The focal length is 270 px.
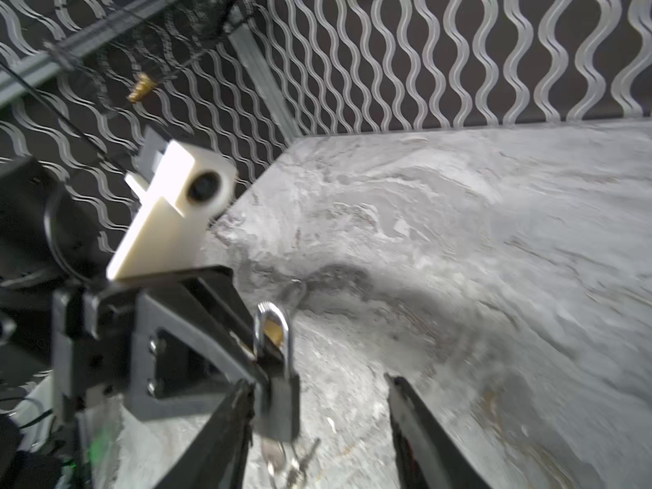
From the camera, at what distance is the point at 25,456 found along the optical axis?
1.092ft

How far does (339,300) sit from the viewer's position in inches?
14.32

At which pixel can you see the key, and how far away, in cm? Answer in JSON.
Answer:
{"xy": [275, 455], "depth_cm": 27.7}

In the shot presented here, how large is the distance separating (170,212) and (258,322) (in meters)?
0.08

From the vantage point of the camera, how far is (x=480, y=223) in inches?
13.46

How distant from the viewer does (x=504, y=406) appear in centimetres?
22.7

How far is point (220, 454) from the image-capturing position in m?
0.07

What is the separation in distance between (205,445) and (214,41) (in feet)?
2.40

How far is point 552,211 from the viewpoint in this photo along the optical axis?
12.27 inches

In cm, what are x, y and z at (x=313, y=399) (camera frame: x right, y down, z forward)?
(-1.4, 15.5, 29.7)

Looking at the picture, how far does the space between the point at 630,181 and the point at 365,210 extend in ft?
0.99

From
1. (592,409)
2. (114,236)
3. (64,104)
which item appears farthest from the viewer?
(114,236)

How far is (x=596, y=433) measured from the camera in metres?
0.20

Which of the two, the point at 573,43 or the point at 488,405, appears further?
the point at 573,43

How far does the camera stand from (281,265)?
458 millimetres

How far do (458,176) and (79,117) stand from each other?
69.2cm

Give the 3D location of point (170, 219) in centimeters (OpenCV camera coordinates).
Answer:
(-8.9, -1.4, 15.4)

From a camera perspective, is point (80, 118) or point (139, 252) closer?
point (139, 252)
